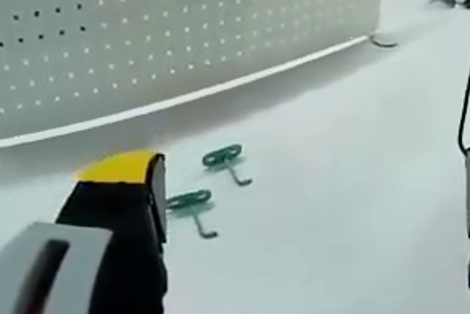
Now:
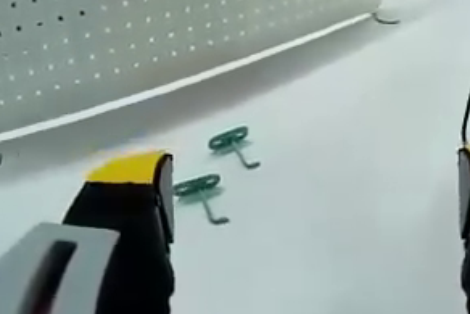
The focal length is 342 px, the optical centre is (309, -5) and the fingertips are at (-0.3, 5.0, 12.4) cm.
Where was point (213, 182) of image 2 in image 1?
[204, 197]
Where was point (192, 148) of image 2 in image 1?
[185, 164]
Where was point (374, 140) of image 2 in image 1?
[367, 161]
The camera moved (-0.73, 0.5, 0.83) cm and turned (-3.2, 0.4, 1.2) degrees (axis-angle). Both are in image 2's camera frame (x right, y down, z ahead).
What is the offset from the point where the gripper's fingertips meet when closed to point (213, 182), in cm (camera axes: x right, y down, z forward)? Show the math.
Match in image 1: (204, 197)
Lens distortion: too large to triangulate
Depth ≈ 25.7 cm
Right of the camera ≈ -8.4 cm
Down from the camera ≈ 16.3 cm
From the fingertips = (right, down, depth) − fingertips = (-8.4, 16.3, 25.7) − (-0.3, 5.0, 12.4) = (-8.1, 11.3, 13.3) cm
Would the fingertips close on that exact spot? no
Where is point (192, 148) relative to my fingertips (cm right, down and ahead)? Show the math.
Match in image 1: (185, 164)
Lens distortion: too large to triangulate
Depth ≈ 30.7 cm
Right of the camera ≈ -11.9 cm
Down from the camera ≈ 15.6 cm
From the fingertips = (right, down, depth) − fingertips = (-11.9, 15.6, 30.7) − (-0.3, 5.0, 12.4) = (-11.6, 10.6, 18.3) cm
Would the fingertips close on that exact spot? no
